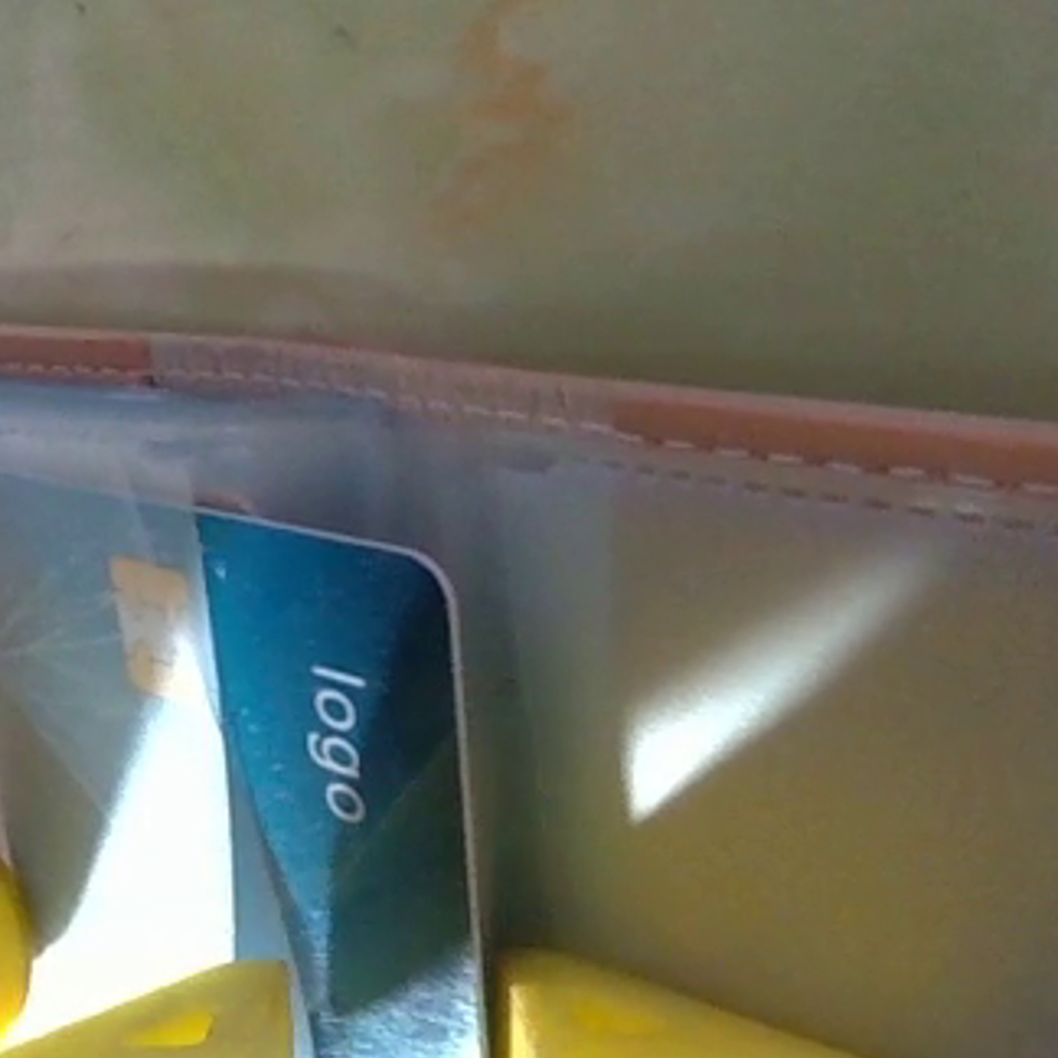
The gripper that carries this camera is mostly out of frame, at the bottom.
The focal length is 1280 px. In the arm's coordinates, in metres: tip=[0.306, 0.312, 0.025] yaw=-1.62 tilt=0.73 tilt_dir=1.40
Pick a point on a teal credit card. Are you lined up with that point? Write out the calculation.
Teal credit card: at (344, 713)
Where the gripper would land if it went straight down: (392, 1015)
Gap right in the picture ≈ -0.001 m
Gap up in the picture ≈ 0.026 m
Picture right, in the arm's axes = (cos(yaw), sin(yaw)) = (cos(-1.62), sin(-1.62)) = (-0.049, -0.999)
Picture up, in the arm's axes = (-sin(yaw), cos(yaw)) = (0.999, -0.049)
Move = gap right · picture right + gap up · picture up = -0.001 · (-0.049, -0.999) + 0.026 · (0.999, -0.049) = (0.026, 0.000) m
Goal = tip + move = (0.306, 0.312) + (0.026, 0.000) = (0.332, 0.312) m
Length of the move = √(0.026² + 0.000²) = 0.026 m
Lined up (within 0.02 m)? 0.026 ≥ 0.02, so no
